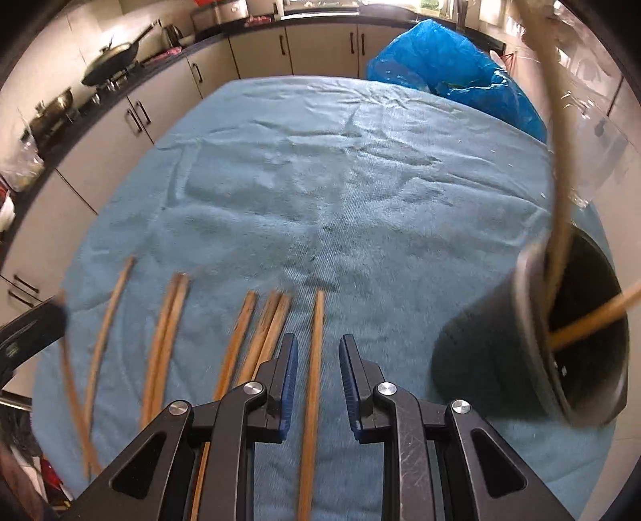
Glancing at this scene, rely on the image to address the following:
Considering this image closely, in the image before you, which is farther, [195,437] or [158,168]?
[158,168]

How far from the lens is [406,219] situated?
7.09 inches

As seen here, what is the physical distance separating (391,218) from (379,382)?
0.439 ft

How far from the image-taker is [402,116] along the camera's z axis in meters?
0.247

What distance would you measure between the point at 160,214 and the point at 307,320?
0.184 meters

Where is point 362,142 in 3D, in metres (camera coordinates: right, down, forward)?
(0.049, -0.140, 0.225)

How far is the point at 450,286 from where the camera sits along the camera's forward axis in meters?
0.155

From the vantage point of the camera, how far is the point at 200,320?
0.519ft

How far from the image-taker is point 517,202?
18.2cm

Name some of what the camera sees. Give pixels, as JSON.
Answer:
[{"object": "dark utensil holder", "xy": [533, 348]}]

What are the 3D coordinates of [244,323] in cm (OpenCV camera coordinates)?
(-4.6, 3.0, 15.4)

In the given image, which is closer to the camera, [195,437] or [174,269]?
[195,437]

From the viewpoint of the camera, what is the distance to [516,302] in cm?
6.0

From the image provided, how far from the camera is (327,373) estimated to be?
0.139 m

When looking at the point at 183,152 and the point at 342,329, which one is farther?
the point at 183,152

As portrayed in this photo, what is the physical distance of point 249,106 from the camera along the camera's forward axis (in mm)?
287

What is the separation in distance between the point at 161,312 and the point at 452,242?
9.06 inches

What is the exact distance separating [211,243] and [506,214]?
0.268m
